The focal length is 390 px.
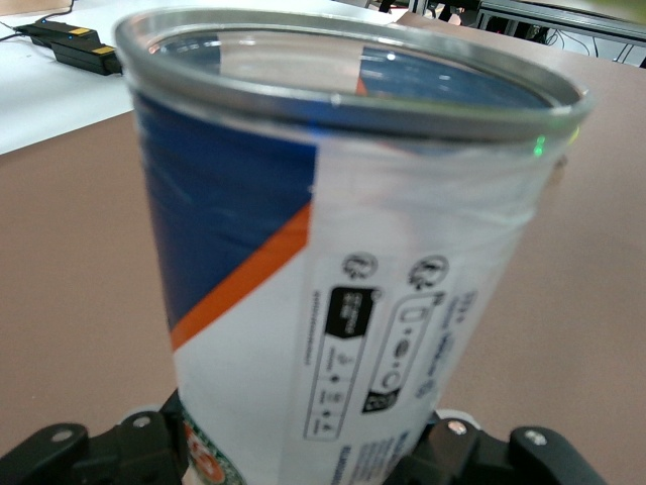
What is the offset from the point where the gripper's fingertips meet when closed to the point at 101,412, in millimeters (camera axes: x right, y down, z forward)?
(-118, 32, 57)

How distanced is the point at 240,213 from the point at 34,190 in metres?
0.400

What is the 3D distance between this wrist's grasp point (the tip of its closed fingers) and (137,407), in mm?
120

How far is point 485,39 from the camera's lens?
96.6 centimetres

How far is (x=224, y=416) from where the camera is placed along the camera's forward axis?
0.295ft

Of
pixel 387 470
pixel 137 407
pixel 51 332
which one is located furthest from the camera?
pixel 51 332

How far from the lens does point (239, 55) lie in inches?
4.77

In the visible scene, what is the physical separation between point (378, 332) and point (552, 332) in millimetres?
279

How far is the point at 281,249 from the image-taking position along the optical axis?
0.216ft

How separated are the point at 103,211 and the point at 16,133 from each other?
197 mm

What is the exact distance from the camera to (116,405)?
0.225 metres

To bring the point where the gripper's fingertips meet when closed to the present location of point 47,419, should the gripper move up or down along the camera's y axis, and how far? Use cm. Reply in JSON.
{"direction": "down", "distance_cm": 3.4}

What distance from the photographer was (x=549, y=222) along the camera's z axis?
0.404 meters

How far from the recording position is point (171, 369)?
246 mm

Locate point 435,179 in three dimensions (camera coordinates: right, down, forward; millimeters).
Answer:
(17, -11, 62)

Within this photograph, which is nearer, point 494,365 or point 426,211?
point 426,211

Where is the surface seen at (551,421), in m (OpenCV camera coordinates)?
(0.141, 0.109, 0.242)

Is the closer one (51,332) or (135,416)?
(135,416)

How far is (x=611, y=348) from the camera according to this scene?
28.9cm

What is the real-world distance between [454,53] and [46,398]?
270mm

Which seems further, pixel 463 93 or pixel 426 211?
pixel 463 93

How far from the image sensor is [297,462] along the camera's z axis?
9.0cm

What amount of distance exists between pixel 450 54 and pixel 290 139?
91mm

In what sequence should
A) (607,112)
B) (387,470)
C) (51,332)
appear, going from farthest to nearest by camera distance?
(607,112) → (51,332) → (387,470)

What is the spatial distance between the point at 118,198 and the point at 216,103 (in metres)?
0.360

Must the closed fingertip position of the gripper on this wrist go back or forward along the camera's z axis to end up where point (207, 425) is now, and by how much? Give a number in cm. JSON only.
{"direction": "back", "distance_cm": 6.9}

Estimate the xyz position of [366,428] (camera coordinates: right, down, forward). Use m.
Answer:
(0.009, 0.040, 0.086)
